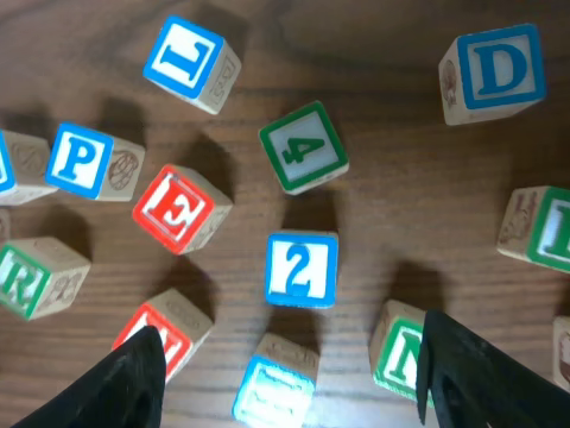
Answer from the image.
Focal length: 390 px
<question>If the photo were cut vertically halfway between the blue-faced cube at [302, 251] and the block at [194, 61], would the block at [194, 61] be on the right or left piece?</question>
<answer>left</answer>
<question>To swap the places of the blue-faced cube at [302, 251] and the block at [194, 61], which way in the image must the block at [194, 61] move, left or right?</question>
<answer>right</answer>
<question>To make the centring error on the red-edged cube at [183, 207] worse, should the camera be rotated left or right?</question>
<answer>right</answer>
